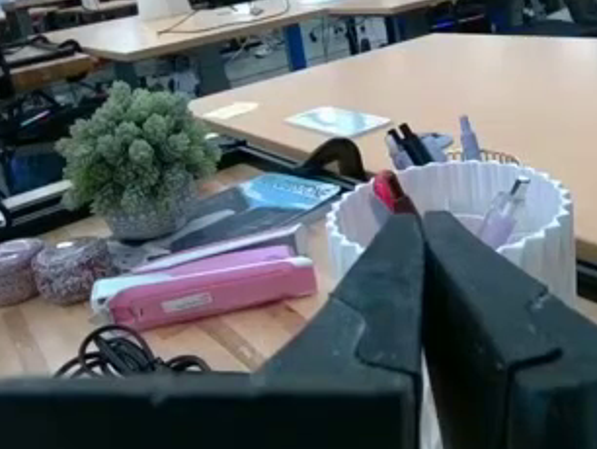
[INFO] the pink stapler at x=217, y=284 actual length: 162 millimetres.
